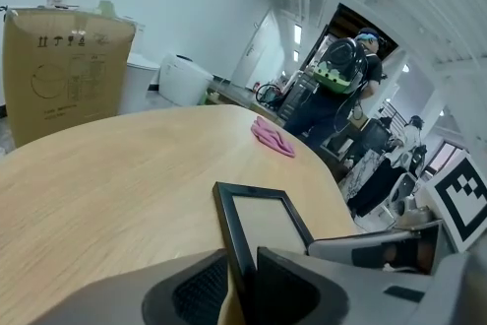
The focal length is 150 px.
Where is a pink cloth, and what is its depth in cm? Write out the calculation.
Location: (273, 138)
Endpoints: (253, 123), (294, 153)
Size in pixels = sqrt((294 - 253)^2 + (153 - 123)^2) = 51 px
Real size: about 15.5 cm
Depth = focal length * real size / size in pixels = 150 * 15.5 / 51 = 45.6 cm
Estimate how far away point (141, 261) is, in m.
0.083
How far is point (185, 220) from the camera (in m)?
0.125
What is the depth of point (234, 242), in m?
0.127
